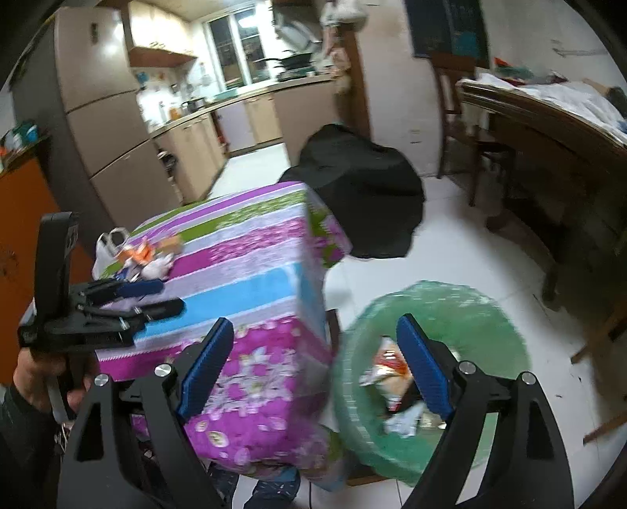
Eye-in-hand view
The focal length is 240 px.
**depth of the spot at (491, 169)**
around 151.8 cm

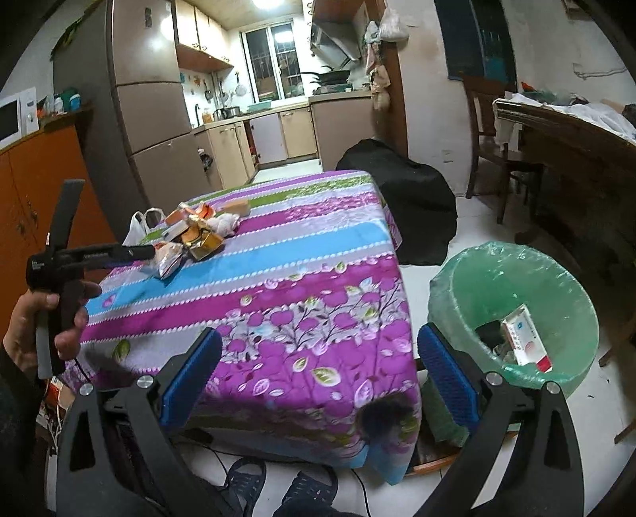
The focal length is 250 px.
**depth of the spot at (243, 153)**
around 240.3 cm

